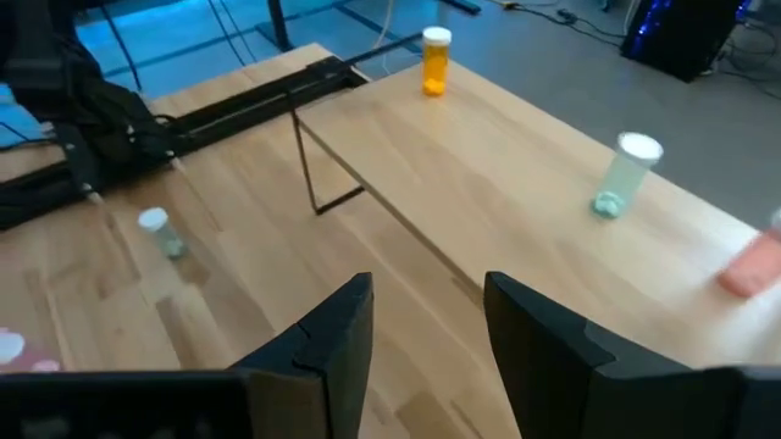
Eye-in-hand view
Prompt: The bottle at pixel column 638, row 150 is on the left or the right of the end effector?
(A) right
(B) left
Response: A

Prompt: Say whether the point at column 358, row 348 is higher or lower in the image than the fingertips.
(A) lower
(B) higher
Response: A

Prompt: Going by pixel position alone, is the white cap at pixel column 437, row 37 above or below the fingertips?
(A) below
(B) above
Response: B

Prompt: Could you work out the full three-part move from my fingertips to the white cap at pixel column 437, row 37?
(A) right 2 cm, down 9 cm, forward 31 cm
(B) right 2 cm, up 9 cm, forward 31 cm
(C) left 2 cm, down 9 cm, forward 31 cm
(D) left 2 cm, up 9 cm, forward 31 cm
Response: B

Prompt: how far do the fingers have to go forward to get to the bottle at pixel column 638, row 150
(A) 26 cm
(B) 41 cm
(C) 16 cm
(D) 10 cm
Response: C

